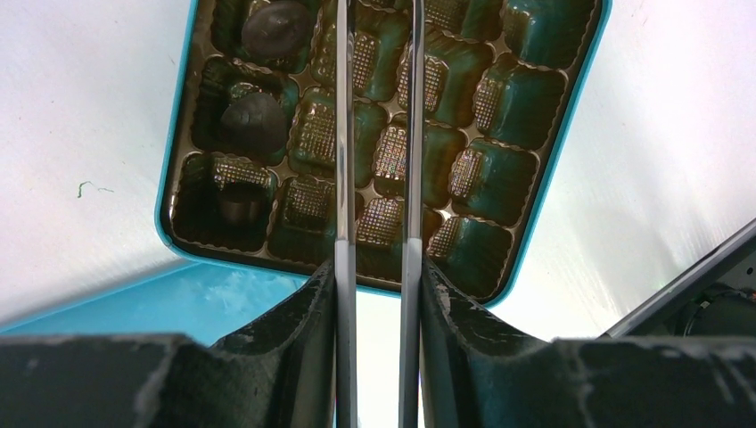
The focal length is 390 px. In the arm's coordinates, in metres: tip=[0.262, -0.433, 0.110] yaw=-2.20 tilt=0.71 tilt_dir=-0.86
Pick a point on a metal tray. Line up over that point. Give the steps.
Metal tray: at (518, 106)
Spot straight below the gripper: (350, 215)
Gap right in the picture ≈ 0.089 m
Gap up in the picture ≈ 0.063 m
Picture right, in the arm's axes = (cos(yaw), sin(yaw)) = (cos(-2.20), sin(-2.20)) = (-0.589, -0.808)
Picture up, in the arm's axes = (-sin(yaw), cos(yaw)) = (0.808, -0.589)
Move = gap right × picture right + gap up × picture up = 0.089 × (-0.589, -0.808) + 0.063 × (0.808, -0.589) = (-0.002, -0.109) m
Goal = tip + move = (0.262, -0.433) + (-0.002, -0.109) = (0.260, -0.542) m
Length of the move = √((-0.002)² + (-0.109)²) = 0.109 m
Lined up already (within 0.02 m)? 0.109 ≥ 0.02, so no
